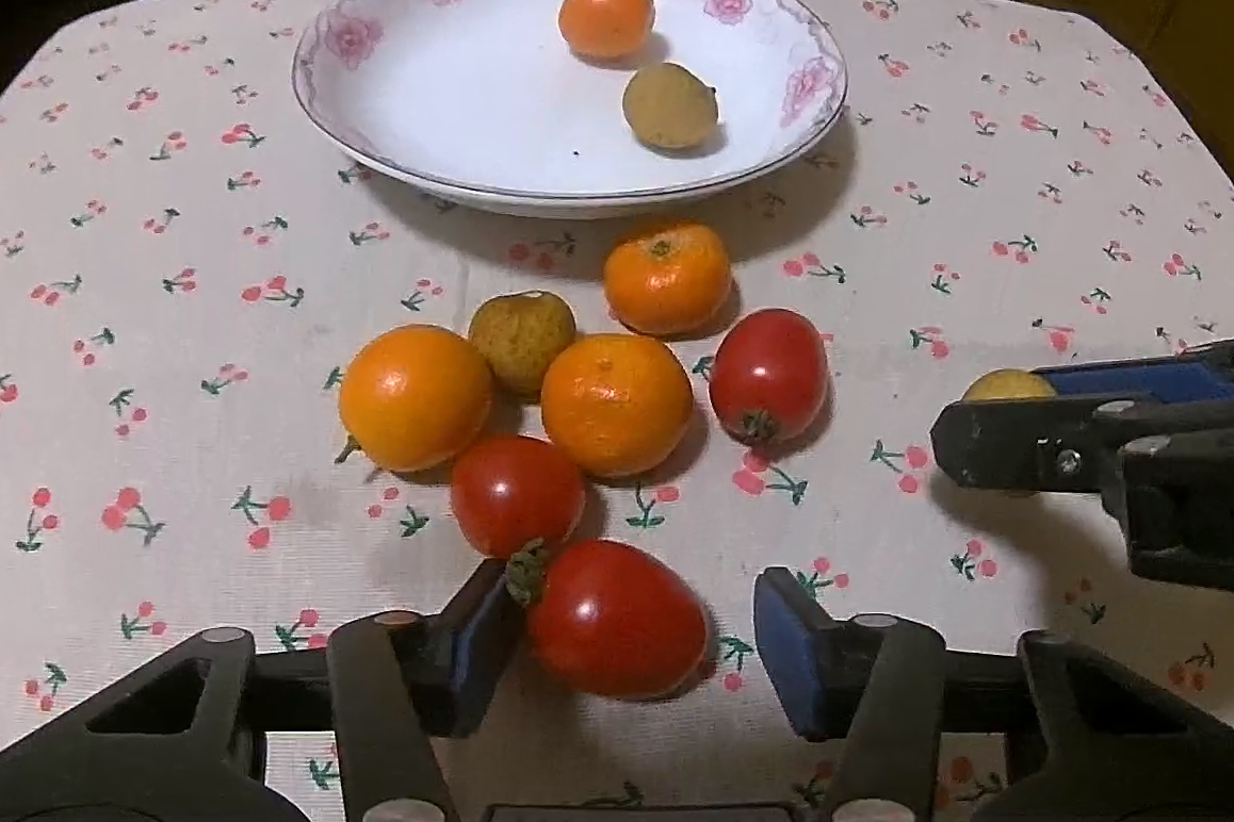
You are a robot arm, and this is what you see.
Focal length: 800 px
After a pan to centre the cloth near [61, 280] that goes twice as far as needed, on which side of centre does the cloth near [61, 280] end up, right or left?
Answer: Right.
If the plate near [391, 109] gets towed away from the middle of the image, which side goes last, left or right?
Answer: Right.
